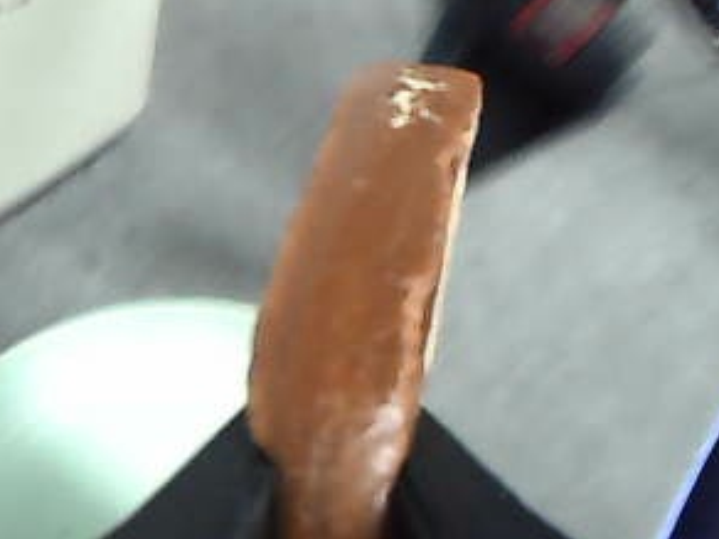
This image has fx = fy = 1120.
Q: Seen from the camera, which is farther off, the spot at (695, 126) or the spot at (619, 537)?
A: The spot at (695, 126).
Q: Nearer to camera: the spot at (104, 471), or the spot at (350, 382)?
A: The spot at (350, 382).
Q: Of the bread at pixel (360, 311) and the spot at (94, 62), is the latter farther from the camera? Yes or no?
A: Yes.
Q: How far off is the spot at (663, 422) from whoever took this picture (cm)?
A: ~49.3 cm.
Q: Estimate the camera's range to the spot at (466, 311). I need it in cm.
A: ~51.2 cm.
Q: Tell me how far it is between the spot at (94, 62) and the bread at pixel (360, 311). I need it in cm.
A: ~38.6 cm.
